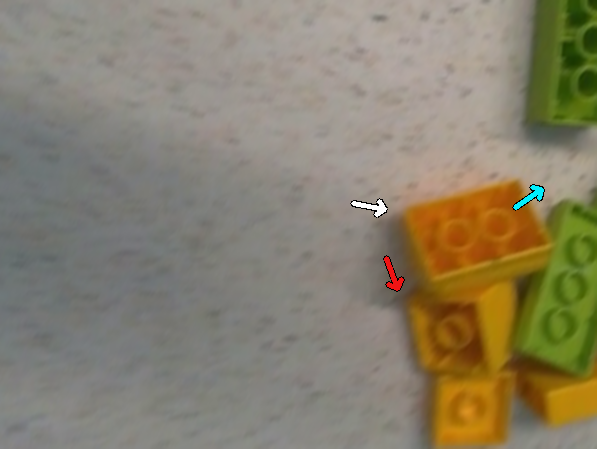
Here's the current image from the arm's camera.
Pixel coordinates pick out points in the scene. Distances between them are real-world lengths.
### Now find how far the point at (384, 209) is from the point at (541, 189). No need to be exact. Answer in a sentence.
Measured point to point, the point at (541, 189) and the point at (384, 209) are 3 inches apart.

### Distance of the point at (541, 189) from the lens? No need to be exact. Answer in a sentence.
The distance from the camera to the point at (541, 189) is 11 inches.

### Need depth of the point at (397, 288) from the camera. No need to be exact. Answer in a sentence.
In this image, the depth of the point at (397, 288) is roughly 11 inches.

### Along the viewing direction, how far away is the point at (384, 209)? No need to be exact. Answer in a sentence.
From where the picture was taken, the point at (384, 209) is about 11 inches away.

